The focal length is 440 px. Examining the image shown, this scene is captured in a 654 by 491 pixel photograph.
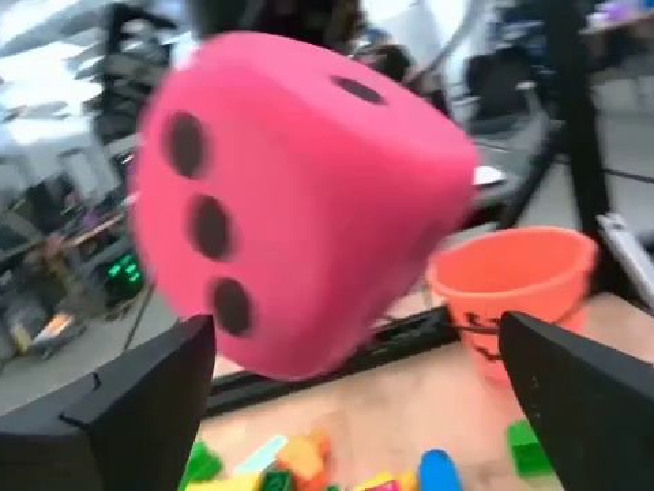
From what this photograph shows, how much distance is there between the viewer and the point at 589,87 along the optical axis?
51.2 centimetres

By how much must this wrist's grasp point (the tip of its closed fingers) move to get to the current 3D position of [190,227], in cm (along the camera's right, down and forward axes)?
(-4.6, -2.5, 1.6)

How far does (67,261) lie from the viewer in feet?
13.81

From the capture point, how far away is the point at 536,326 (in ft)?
0.31

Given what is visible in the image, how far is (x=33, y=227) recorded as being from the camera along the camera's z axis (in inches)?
159.53

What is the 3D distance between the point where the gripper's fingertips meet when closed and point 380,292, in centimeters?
1.2

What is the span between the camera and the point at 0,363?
12.781 feet

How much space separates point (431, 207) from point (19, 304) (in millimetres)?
4956

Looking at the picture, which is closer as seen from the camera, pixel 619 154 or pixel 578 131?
pixel 578 131

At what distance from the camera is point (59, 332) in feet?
12.69

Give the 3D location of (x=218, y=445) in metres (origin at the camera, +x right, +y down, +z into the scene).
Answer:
(-0.139, 0.256, 0.556)

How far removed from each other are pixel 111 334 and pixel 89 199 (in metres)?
1.62

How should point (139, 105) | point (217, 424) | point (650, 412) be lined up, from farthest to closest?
point (217, 424) → point (139, 105) → point (650, 412)

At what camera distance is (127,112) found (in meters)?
0.23

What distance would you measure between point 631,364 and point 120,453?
3.30 inches

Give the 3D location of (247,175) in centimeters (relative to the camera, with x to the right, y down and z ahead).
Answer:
(-2.0, -1.8, 11.1)

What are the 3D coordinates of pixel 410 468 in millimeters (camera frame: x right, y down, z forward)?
(81, 217, 427)

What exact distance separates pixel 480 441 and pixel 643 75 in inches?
187.47

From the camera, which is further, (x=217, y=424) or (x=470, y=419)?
(x=217, y=424)

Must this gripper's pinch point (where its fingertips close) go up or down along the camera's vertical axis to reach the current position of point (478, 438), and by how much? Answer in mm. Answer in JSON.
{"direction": "down", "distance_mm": 170}

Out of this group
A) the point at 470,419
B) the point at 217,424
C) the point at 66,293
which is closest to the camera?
the point at 470,419

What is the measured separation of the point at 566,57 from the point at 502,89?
12.164 ft

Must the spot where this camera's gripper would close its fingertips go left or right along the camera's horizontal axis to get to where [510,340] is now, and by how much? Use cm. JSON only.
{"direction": "right", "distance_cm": 3.6}

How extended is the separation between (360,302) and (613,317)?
0.55 metres

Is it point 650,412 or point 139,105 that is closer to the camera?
point 650,412

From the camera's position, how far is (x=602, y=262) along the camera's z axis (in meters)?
0.57

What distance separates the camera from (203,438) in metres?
0.58
